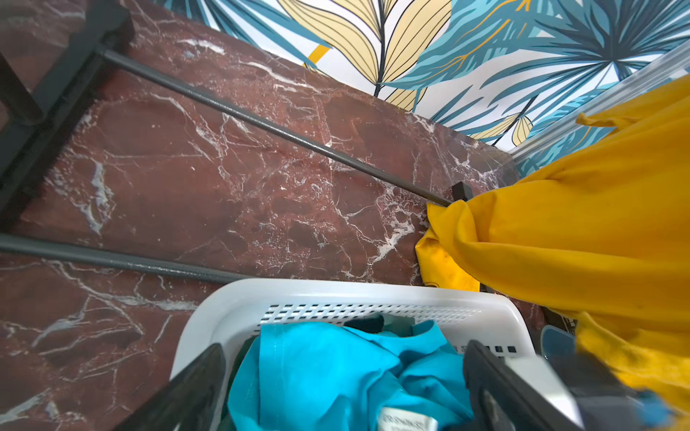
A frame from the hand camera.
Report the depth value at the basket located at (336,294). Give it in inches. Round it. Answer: 7 inches
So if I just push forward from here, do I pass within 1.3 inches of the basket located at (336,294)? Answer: No
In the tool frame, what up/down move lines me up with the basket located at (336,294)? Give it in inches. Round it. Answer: Down 2 inches
